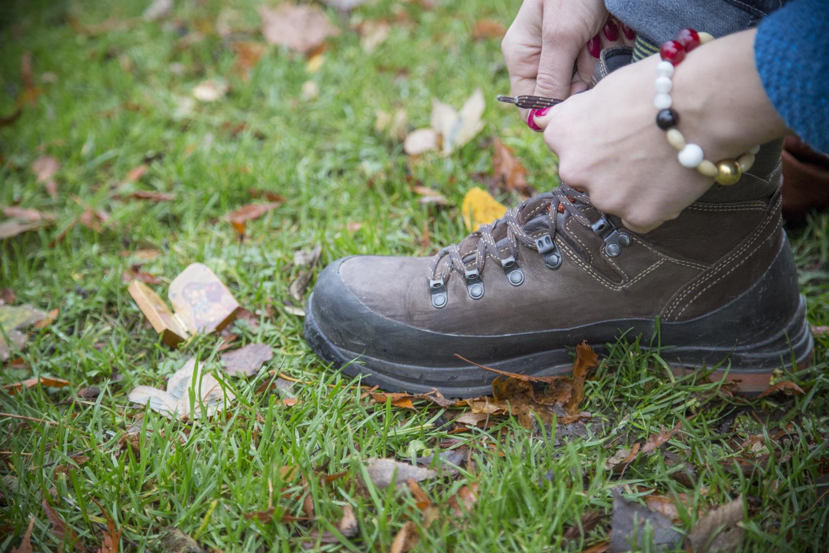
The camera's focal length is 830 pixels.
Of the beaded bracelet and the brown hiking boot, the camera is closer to the beaded bracelet.
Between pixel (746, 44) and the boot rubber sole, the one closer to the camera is pixel (746, 44).
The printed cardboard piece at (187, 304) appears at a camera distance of 557 mm.
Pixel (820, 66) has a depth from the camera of 345 mm.
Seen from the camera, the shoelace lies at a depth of 476 mm.
